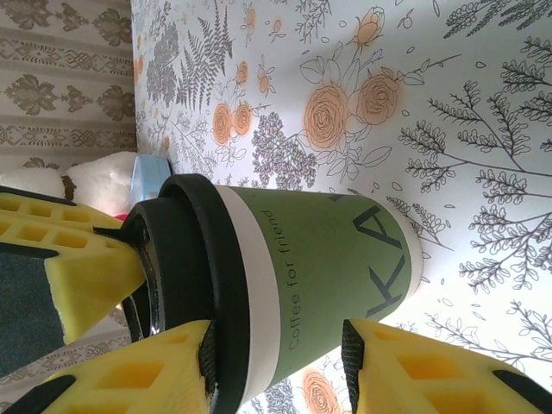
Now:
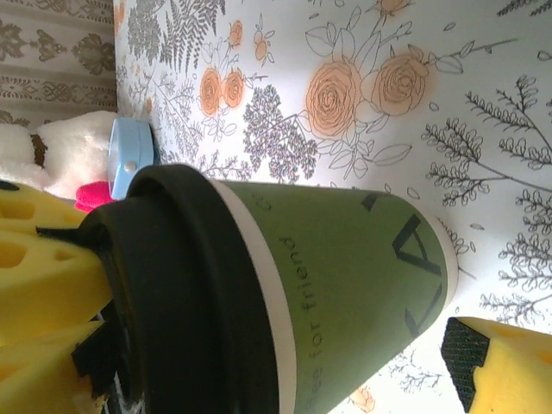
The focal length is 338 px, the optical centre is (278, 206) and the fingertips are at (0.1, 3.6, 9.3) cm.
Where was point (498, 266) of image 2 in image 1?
[469, 236]
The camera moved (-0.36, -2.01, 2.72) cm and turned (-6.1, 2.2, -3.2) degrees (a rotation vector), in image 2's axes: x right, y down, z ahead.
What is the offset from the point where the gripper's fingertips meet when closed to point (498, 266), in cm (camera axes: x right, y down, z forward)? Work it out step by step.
Same point in image 1: (469, 236)
Lens distortion: small
Corrected for the turn = (469, 236) rotated by (6.1, -2.2, 3.2) degrees = (450, 210)
Parallax in y = 210 - 266 = -56 px
Pixels from centre = 210 - 206 = 4 px
Depth = (focal length * move down - pixels from centre * move ahead) / parallax = (338 * (-2.01) - 4 * 2.72) / (-56) = (-679.38 - 10.88) / (-56) = -690.26 / (-56) = 12.3 cm
Right of the camera = (x - centre x) * depth / focal length = (498 - 278) * 12.3 / 338 = 8.0 cm
Down from the camera = (y - centre y) * depth / focal length = (266 - 206) * 12.3 / 338 = 2.2 cm
From the fingertips = (right, down, depth) - fingertips = (8.0, 2.2, 12.3) - (0.1, 3.6, 9.3) = (7.9, -1.4, 3.0) cm
Would closing now pinch that exact spot? no
